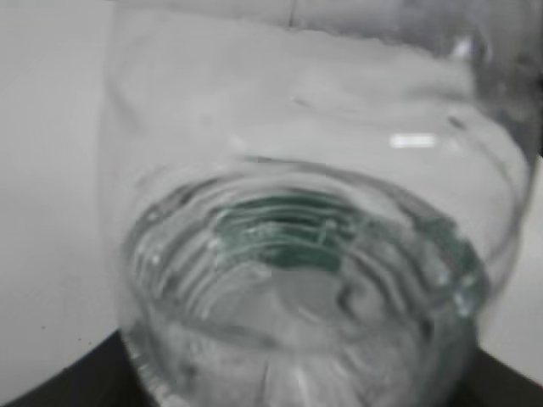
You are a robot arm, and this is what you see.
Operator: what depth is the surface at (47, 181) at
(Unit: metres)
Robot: Approx. 0.25 m
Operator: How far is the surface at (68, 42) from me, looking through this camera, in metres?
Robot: Approx. 0.44 m
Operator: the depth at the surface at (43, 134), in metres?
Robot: Approx. 0.29 m
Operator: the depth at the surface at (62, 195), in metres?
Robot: Approx. 0.24 m
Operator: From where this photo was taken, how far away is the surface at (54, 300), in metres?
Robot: Approx. 0.18 m
